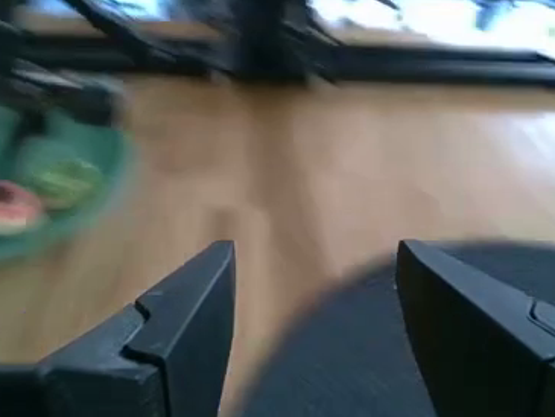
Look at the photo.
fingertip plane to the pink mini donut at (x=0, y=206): 20cm
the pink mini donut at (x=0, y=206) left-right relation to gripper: left
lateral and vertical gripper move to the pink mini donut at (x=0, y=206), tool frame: 19cm to the left, 8cm down
